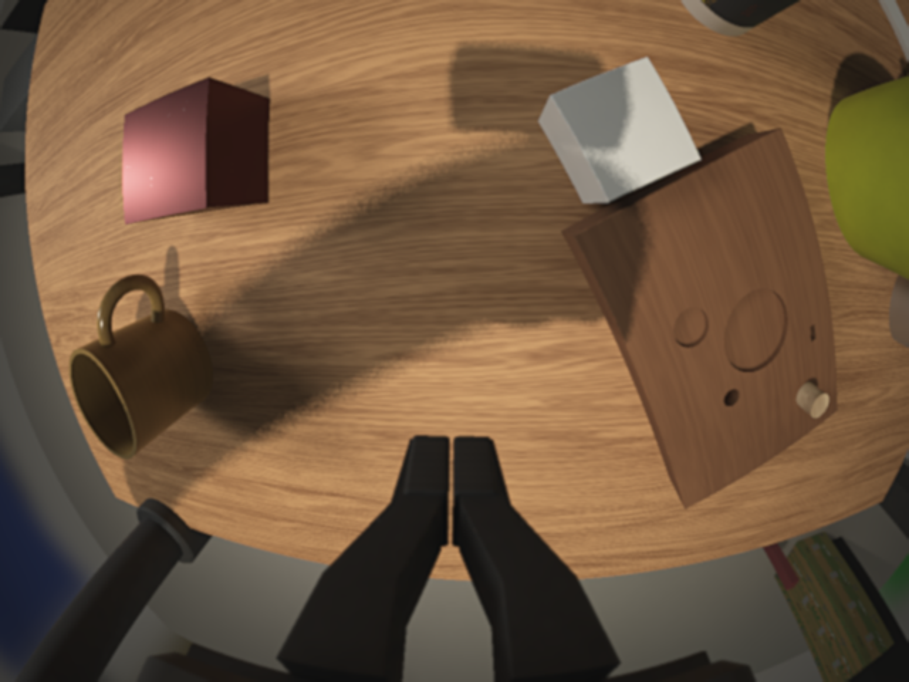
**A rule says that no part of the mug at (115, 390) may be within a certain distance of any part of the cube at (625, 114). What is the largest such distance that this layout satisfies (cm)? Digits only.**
23.2

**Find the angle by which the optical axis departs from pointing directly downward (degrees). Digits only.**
21

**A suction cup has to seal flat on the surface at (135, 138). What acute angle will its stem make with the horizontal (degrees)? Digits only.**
90

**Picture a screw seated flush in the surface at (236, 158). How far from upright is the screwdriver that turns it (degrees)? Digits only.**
90

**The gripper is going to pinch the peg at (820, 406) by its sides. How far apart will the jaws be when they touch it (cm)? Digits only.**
1.5

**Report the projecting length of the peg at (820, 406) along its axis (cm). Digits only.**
1.5

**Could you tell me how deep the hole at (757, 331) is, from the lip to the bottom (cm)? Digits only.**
0.4

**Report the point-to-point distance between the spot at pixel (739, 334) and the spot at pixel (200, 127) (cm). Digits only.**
27.1

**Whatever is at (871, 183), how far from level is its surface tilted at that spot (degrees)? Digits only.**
84

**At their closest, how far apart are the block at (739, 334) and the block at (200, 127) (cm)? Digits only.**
15.7

